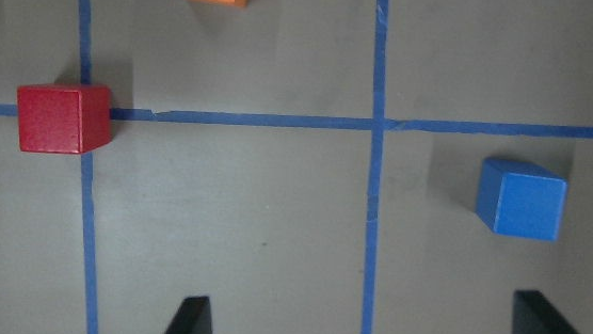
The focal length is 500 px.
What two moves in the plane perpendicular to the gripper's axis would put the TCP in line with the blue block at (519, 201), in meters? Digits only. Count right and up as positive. (+0.138, -0.024)
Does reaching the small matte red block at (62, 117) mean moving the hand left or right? left
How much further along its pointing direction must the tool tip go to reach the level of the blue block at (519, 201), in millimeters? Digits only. 217
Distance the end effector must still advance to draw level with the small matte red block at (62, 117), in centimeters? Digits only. 21.6
